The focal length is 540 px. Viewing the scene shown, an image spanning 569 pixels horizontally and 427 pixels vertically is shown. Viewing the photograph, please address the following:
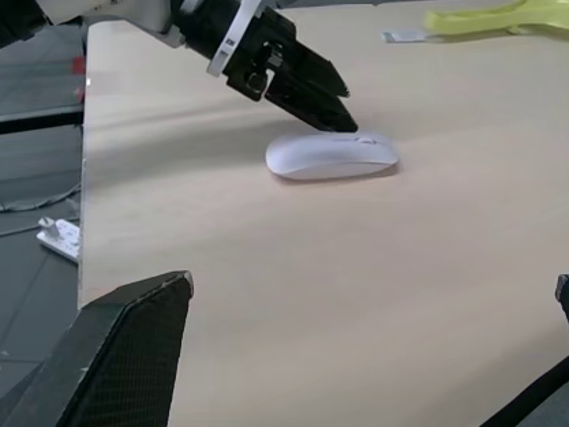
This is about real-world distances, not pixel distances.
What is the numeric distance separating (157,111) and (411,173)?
0.761ft

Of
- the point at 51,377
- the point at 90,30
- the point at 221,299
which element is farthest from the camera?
the point at 90,30

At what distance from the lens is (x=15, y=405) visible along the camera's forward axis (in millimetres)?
62

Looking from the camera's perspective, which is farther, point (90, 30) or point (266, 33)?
point (90, 30)

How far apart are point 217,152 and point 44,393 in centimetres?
38.5

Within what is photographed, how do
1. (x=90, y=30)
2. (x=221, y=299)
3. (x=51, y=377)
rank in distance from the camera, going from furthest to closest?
1. (x=90, y=30)
2. (x=221, y=299)
3. (x=51, y=377)

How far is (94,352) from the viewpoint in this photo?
68 millimetres

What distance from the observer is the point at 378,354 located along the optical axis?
0.943 feet

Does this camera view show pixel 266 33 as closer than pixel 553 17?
Yes

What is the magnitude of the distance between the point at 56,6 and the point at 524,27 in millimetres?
571

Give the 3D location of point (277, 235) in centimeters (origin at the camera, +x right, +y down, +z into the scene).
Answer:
(-0.4, 1.5, 36.5)

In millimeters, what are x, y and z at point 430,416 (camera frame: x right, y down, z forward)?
(73, 102, 258)

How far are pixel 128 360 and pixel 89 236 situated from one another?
304 millimetres

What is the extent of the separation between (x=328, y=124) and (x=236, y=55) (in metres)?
0.098

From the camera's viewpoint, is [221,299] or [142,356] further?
[221,299]

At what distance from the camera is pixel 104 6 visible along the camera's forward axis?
0.364 metres

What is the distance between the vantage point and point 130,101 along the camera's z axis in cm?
51.0

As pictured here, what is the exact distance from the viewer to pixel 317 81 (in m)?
0.425

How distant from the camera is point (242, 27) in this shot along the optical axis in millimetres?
383

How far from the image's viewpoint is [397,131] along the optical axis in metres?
0.480

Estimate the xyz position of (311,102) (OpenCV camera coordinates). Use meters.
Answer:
(0.022, -0.086, 0.429)

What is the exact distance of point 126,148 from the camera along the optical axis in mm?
444
